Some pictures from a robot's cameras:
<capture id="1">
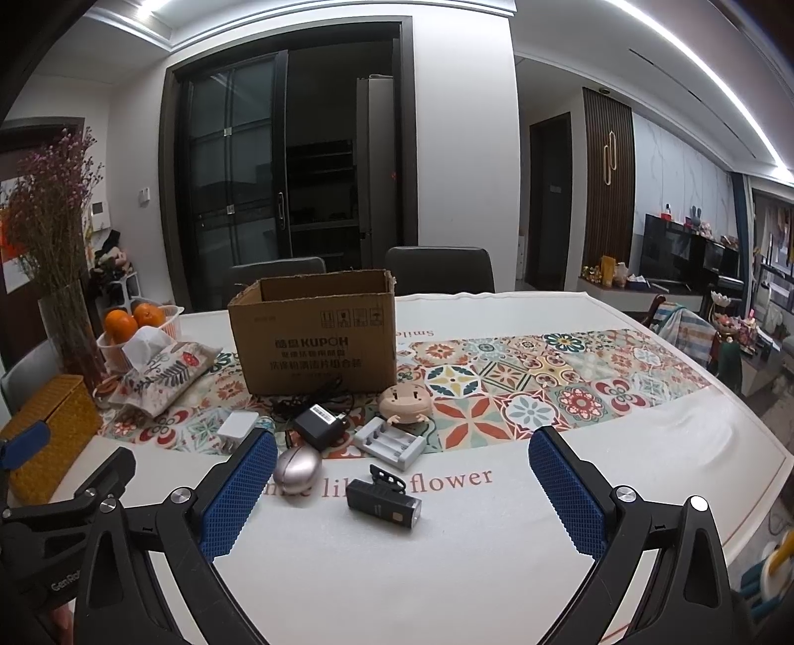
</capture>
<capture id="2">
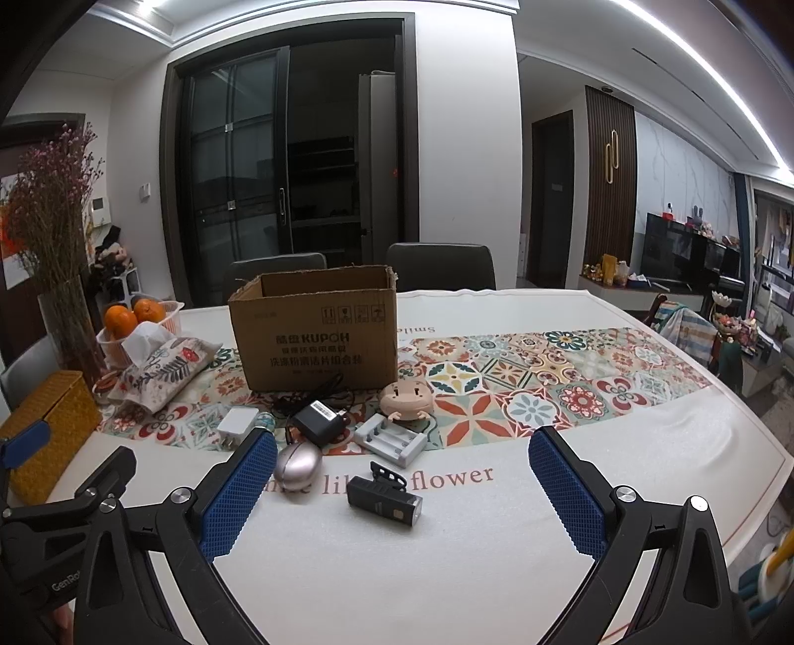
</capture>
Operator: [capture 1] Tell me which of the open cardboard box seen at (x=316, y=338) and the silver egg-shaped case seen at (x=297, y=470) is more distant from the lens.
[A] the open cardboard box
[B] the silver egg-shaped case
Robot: A
